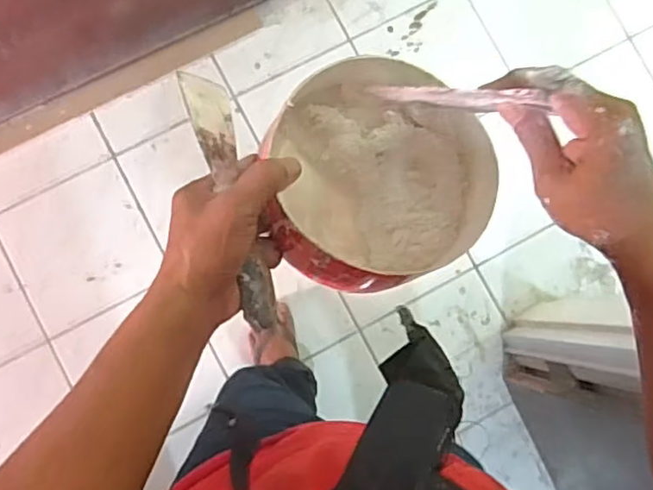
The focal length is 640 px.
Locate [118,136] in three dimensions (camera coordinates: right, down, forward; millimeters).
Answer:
(-446, -232, 1373)

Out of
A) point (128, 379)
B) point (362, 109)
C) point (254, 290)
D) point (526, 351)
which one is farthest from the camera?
point (526, 351)

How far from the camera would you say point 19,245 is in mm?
1359

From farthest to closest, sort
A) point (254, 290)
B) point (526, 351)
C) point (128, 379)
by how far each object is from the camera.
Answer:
1. point (526, 351)
2. point (254, 290)
3. point (128, 379)

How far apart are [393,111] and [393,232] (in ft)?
0.317

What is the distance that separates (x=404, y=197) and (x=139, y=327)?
239 millimetres

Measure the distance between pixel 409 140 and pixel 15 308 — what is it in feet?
3.683

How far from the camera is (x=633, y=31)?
1.431 metres

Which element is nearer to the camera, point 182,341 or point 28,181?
point 182,341

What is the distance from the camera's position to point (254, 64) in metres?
1.413

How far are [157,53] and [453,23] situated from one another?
0.663m

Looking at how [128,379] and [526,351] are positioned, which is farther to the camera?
[526,351]

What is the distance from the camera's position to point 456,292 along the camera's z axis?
1.367 m

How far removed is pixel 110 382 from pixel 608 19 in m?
1.438

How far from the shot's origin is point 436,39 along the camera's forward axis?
4.700 feet

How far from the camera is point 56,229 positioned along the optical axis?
136.7cm

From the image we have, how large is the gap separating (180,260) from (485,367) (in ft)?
3.490

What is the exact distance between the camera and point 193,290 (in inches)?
15.83

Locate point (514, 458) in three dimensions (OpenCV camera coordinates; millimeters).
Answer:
(395, 449, 1327)

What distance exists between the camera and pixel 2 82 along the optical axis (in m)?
1.255

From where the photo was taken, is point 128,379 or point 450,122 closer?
point 128,379

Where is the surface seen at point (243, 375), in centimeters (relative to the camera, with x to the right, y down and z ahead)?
(-12.0, 18.9, 92.1)

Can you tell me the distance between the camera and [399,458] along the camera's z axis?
285 mm
